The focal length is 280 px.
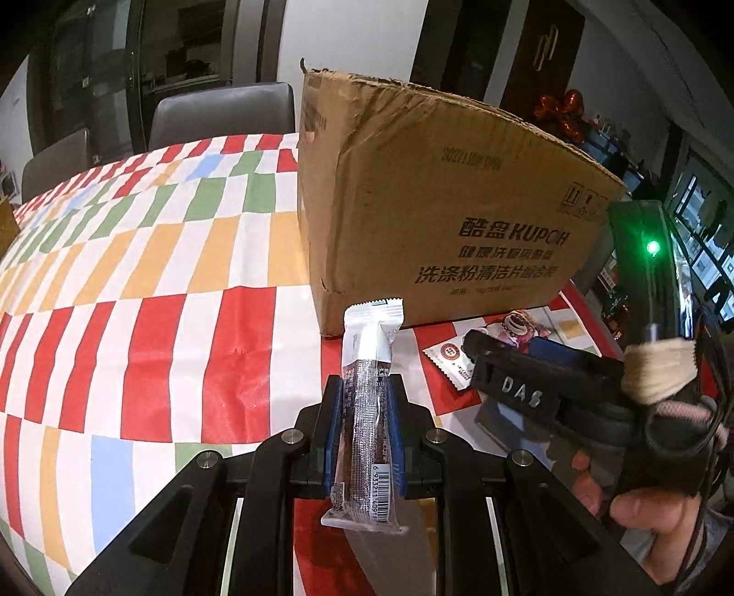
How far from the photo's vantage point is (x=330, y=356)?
180 mm

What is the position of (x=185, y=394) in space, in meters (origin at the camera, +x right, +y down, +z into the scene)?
(-0.110, 0.051, 0.144)

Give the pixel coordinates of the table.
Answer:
[161,298]

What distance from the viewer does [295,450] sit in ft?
0.239

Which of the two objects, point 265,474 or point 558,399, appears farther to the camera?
point 558,399

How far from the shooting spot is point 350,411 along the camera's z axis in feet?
0.360

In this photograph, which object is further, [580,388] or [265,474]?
[580,388]

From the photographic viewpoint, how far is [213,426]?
0.136 m

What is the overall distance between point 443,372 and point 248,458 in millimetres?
137

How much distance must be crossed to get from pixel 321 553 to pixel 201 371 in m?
0.129

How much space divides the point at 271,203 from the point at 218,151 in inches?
9.54

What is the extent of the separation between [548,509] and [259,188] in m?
0.373

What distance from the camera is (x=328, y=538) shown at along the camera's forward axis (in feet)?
0.358

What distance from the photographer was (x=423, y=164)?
97 millimetres

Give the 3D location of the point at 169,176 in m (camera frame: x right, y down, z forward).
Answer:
(-0.295, -0.206, 0.318)

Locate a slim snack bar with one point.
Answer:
(369,367)

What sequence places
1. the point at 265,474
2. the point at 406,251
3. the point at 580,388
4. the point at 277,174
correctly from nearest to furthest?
the point at 265,474 → the point at 580,388 → the point at 406,251 → the point at 277,174

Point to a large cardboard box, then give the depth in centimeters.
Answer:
[436, 220], 12.3 centimeters

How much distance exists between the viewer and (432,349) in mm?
194

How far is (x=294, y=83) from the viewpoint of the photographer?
35.13 inches
